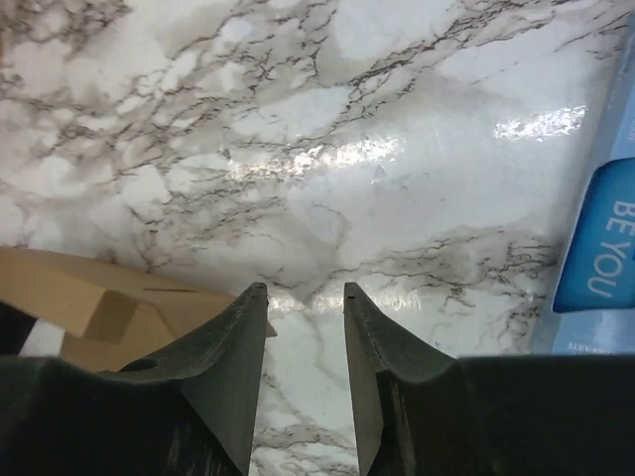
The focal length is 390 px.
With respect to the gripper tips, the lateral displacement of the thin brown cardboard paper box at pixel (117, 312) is 90 mm left.
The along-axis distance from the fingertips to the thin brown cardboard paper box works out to 11 mm.
